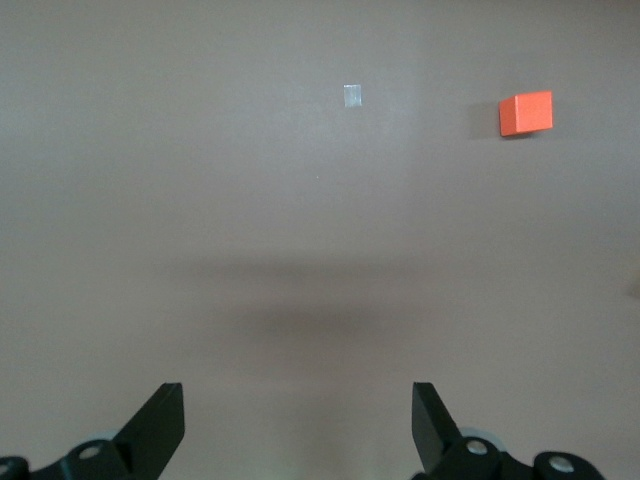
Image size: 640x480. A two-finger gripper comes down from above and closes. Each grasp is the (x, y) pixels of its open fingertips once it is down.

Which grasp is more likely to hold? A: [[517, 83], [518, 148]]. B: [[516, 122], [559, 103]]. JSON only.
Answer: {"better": "A", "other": "finger_hits_object"}

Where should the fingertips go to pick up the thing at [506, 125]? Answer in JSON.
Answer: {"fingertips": [[519, 141], [521, 89]]}

